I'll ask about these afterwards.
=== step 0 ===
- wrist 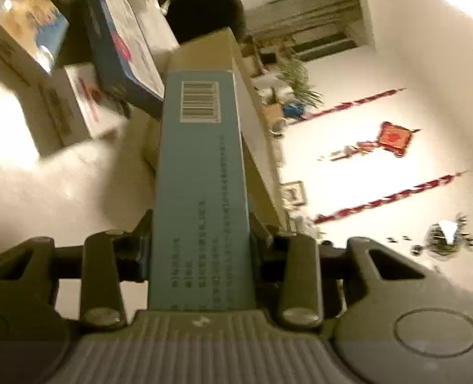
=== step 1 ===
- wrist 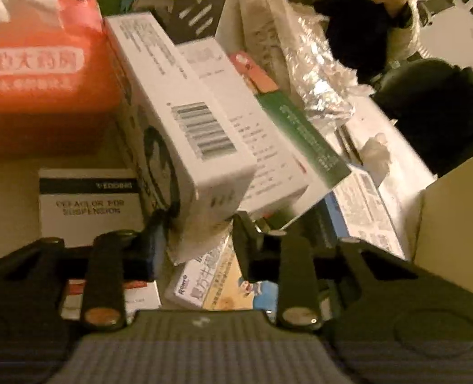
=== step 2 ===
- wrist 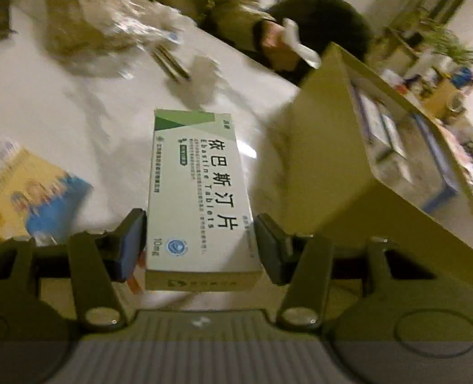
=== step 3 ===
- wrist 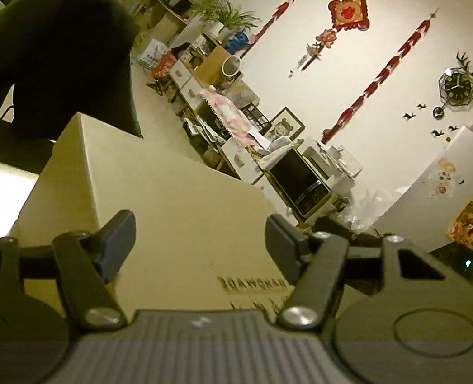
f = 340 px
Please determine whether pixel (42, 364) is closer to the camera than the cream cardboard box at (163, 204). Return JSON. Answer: {"estimate": true}
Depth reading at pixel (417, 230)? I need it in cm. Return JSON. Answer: {"estimate_cm": 140.9}
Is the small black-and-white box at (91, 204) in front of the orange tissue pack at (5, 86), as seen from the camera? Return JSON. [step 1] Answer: {"estimate": false}
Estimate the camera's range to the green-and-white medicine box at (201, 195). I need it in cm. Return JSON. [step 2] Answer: {"estimate_cm": 15.8}
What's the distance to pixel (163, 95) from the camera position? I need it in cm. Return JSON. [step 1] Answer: {"estimate_cm": 13.2}
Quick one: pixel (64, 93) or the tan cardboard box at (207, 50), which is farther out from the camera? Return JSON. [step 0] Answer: {"estimate": "tan cardboard box at (207, 50)"}
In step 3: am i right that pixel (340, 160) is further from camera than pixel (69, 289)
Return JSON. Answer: {"estimate": true}
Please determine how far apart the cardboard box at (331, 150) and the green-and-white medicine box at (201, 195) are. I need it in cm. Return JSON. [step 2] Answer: {"estimate_cm": 17.0}
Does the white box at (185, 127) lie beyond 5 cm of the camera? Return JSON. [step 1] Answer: {"estimate": true}
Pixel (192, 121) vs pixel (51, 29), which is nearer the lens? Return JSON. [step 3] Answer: {"estimate": "pixel (51, 29)"}
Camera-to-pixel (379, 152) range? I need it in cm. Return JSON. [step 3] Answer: {"estimate_cm": 213.1}
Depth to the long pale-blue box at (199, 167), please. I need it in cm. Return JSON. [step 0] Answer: {"estimate_cm": 13.4}
